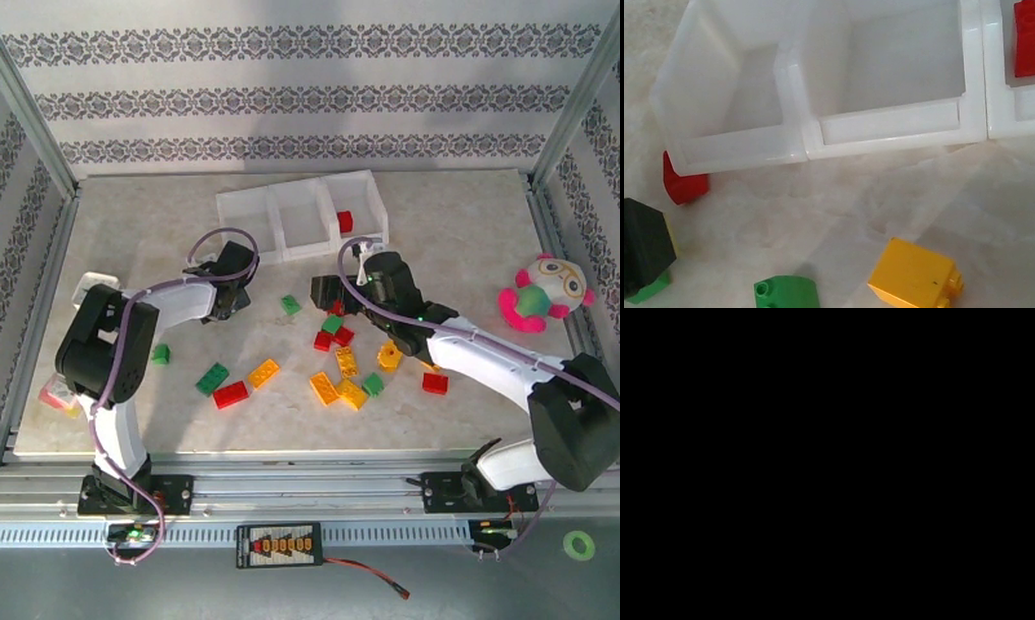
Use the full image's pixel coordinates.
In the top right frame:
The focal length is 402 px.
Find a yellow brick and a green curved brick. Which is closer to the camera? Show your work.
Yellow brick: pixel (917, 280), depth ≈ 21.5 cm
Green curved brick: pixel (791, 307), depth ≈ 24.2 cm
Depths: 21.5 < 24.2
Answer: yellow brick
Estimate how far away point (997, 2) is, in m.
0.22
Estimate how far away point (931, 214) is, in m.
0.26
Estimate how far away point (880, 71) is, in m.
0.34
